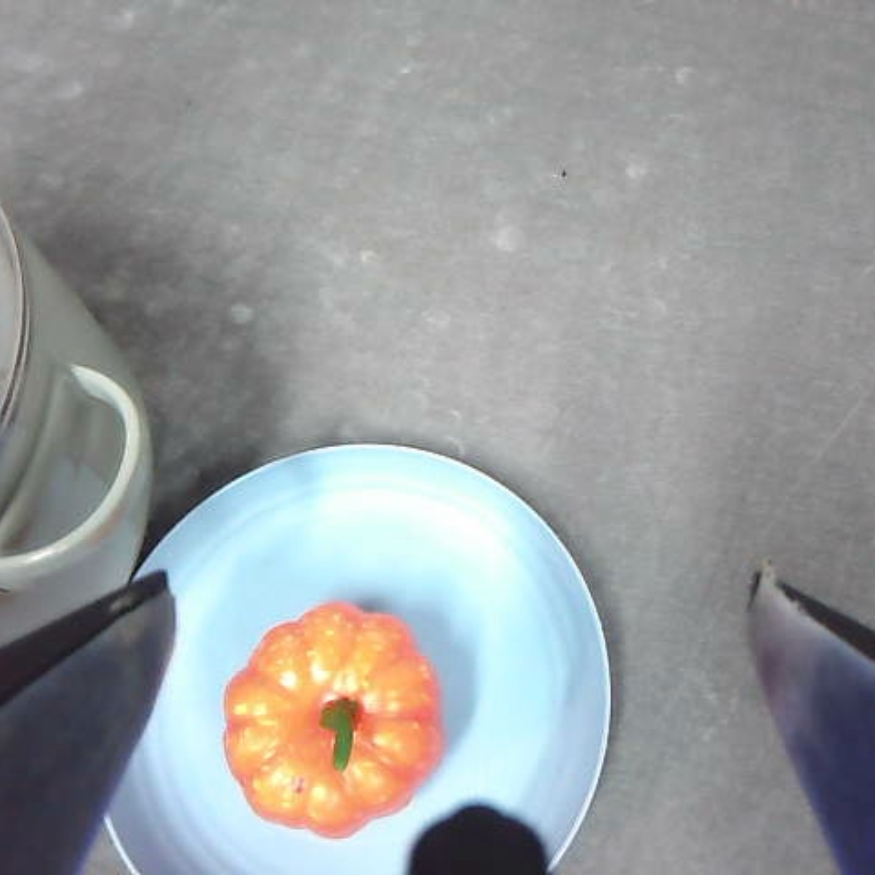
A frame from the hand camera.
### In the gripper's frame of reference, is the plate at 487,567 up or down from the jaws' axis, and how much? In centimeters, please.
Shift 11 centimeters down.

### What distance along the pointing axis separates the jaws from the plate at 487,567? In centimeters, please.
20 centimeters.

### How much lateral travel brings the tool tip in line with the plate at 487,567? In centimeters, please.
Right 1 centimeter.

